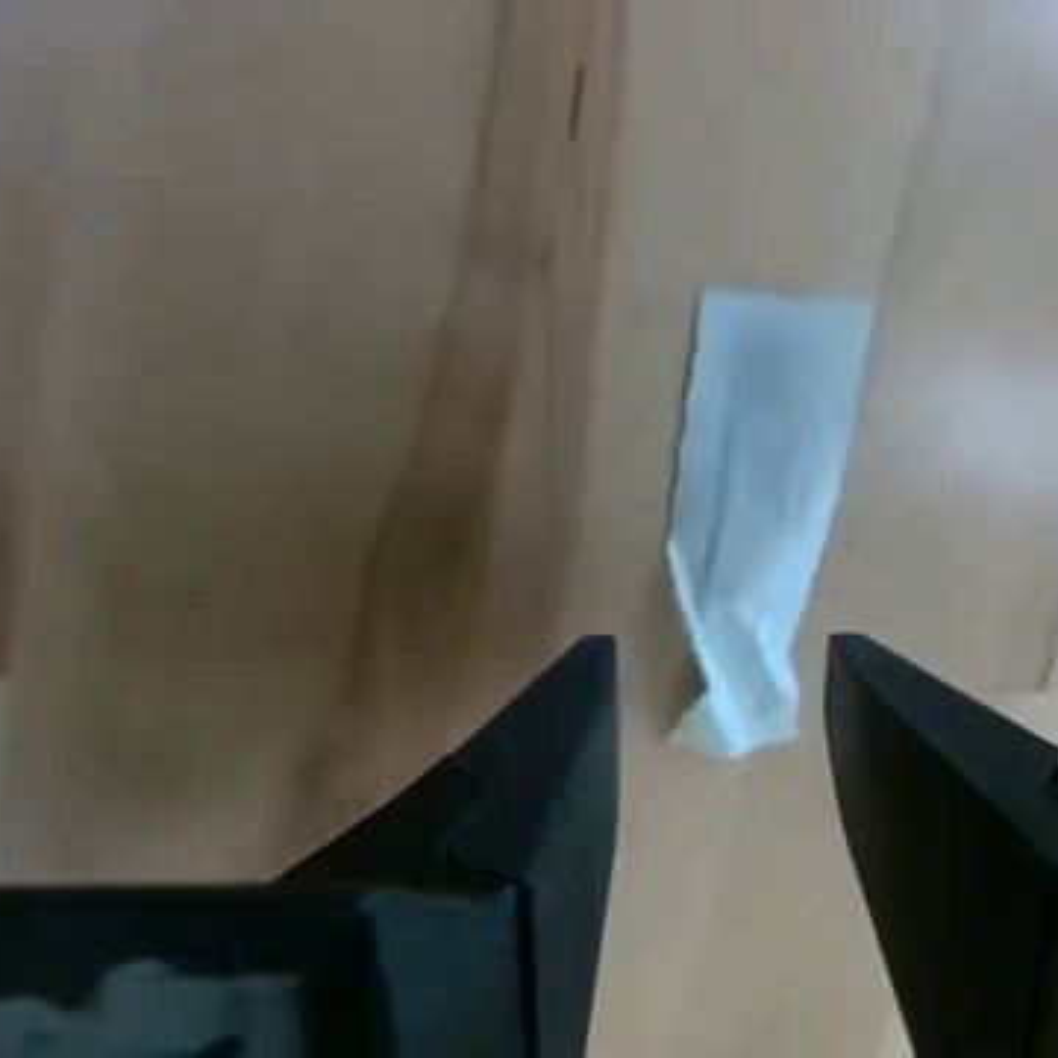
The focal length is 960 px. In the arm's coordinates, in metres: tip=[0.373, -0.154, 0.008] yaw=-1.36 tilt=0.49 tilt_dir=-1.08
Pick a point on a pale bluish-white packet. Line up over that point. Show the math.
Pale bluish-white packet: pixel (759, 504)
Where the gripper would land: (684, 649)
Error right in the picture ≈ 0.010 m
Error up in the picture ≈ 0.018 m
Picture right, in the arm's axes = (cos(yaw), sin(yaw)) = (cos(-1.36), sin(-1.36)) = (0.209, -0.978)
Picture up, in the arm's axes = (-sin(yaw), cos(yaw)) = (0.978, 0.209)
Move = error right · picture right + error up · picture up = 0.010 · (0.209, -0.978) + 0.018 · (0.978, 0.209) = (0.020, -0.006) m
New position = tip + move = (0.373, -0.154) + (0.020, -0.006) = (0.393, -0.160) m
Length of the move = √(0.020² + (-0.006)²) = 0.021 m
Lined up already (within 0.02 m)? 0.021 ≥ 0.02, so no
